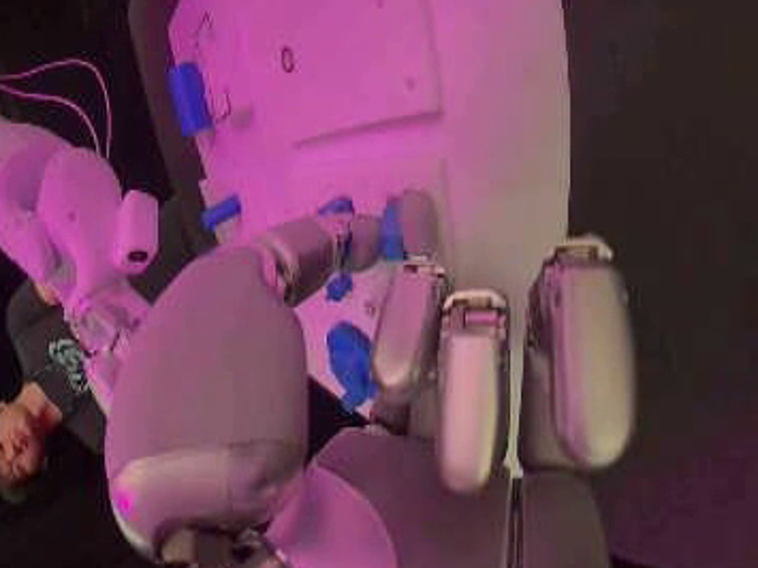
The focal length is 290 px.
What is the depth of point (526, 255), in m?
0.110
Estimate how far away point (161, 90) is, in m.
0.388
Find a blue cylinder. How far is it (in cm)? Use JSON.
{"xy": [186, 84], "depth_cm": 23.1}
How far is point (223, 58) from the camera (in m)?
0.186
